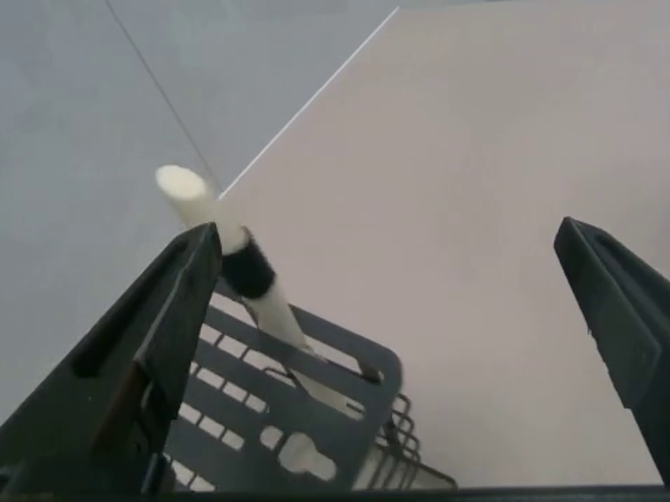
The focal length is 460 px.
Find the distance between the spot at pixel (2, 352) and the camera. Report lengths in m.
Approx. 0.449 m.
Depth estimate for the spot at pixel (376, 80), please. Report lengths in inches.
Approx. 31.0 in.
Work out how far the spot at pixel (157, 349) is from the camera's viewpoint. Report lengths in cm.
Approx. 8.4 cm.
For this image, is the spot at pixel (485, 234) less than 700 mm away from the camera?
Yes.
